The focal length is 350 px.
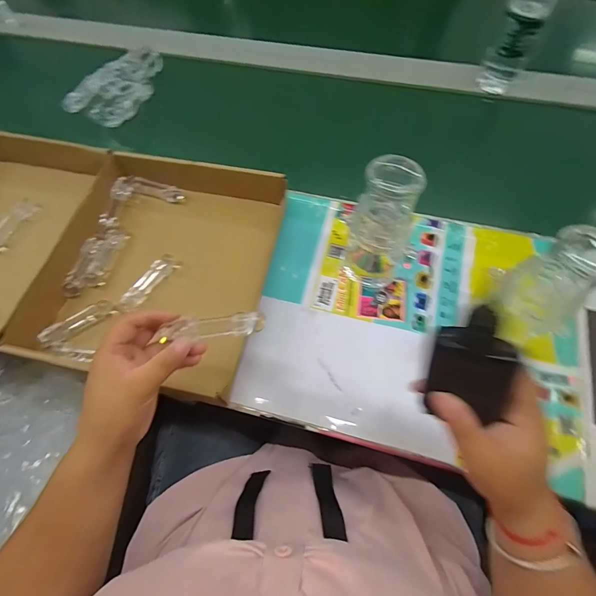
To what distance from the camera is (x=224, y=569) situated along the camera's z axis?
259 millimetres

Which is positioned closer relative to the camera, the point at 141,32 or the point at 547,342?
the point at 547,342

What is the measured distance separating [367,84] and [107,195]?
2.116 feet

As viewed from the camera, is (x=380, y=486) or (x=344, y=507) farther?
(x=380, y=486)

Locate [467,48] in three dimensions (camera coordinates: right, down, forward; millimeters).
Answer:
(526, -776, 1096)

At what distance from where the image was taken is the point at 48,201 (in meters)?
0.59

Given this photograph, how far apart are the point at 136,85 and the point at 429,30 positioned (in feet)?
3.22

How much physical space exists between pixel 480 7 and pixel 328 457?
127.4cm

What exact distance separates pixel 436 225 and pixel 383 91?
0.50m

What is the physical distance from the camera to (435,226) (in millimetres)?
521

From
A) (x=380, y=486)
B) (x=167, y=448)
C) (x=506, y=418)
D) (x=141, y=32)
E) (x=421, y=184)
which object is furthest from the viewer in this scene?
(x=141, y=32)

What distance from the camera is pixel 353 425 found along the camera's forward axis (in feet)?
1.36

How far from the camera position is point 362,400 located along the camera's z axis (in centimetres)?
42.7

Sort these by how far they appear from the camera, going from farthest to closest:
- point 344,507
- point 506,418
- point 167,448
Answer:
1. point 167,448
2. point 344,507
3. point 506,418

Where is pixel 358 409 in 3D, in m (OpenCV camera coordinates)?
(0.072, 0.132, 0.419)

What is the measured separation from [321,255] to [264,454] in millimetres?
297

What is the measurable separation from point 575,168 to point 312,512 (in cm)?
82.1

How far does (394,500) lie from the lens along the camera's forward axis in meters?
0.43

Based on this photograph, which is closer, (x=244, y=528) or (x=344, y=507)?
(x=244, y=528)

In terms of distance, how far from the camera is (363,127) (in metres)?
0.89

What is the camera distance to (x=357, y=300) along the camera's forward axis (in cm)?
47.4

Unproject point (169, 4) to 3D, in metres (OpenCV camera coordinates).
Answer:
(-0.618, -1.410, 1.694)

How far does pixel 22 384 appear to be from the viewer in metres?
0.63
